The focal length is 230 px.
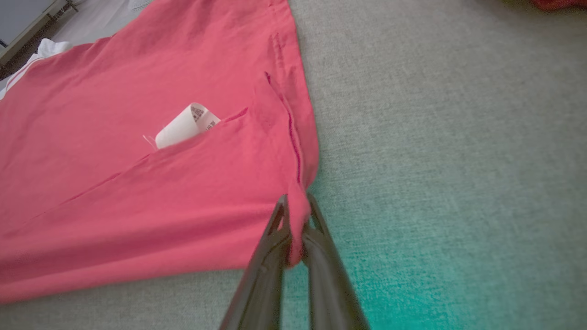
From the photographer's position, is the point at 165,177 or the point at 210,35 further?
the point at 210,35

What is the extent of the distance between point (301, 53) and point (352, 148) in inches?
3.17

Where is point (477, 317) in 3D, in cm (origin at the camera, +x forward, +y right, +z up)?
(7.9, 6.7, -5.0)

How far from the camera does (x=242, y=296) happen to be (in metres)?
0.060

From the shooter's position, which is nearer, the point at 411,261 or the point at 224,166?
the point at 411,261

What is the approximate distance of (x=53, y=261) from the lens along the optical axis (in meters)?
0.118

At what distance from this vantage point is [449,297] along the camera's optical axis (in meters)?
0.084

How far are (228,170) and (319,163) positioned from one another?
47 millimetres

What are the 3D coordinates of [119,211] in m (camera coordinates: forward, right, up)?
(0.122, -0.096, -0.015)

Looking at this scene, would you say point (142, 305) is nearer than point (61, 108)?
Yes

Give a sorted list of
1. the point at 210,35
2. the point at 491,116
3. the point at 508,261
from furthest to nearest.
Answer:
1. the point at 210,35
2. the point at 491,116
3. the point at 508,261

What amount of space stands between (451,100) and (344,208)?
0.079 m

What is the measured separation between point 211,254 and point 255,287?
4.9 cm

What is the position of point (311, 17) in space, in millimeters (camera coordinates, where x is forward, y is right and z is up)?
(166, 13, 124)

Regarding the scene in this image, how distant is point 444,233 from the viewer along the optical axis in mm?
91

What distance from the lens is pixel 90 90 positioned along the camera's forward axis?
0.181 meters

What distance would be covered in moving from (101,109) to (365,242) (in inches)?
8.11

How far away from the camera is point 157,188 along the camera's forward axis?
0.400 ft

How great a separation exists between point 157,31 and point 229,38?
0.070m

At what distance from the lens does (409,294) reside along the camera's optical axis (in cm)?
8.7

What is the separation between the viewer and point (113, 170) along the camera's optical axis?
5.30 inches

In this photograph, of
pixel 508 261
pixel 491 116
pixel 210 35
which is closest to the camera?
pixel 508 261

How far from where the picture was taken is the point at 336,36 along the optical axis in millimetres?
150
